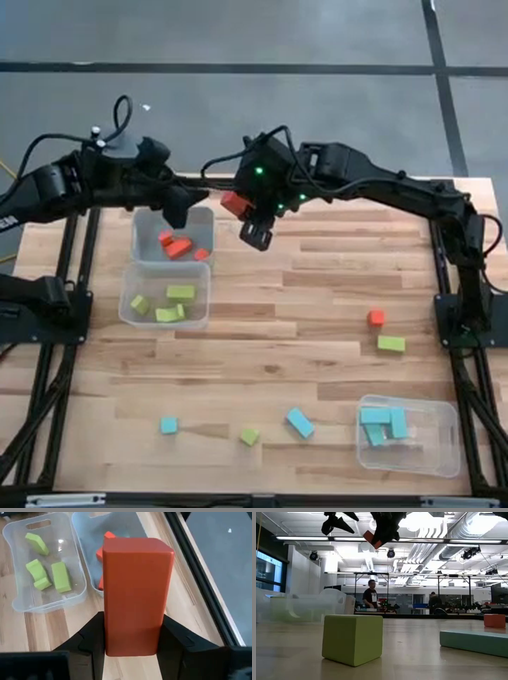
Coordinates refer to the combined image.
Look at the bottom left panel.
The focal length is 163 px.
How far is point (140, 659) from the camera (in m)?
0.34
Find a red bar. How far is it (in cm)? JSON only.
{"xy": [133, 594], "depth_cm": 7.7}
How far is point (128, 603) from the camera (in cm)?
7.9
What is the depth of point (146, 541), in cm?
8.4
